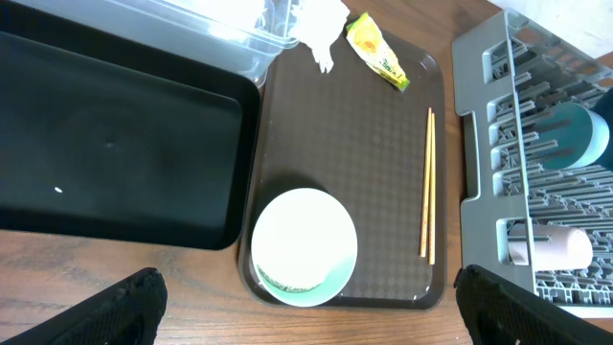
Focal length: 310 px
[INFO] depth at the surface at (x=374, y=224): 41.7cm
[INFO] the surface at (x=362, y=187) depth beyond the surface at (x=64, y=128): 13.3cm
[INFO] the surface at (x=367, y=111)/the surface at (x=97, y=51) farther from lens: The surface at (x=367, y=111)
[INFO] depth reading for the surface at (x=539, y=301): 6.9cm
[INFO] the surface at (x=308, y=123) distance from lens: 40.5cm
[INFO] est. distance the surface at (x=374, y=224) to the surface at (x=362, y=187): 5.2cm
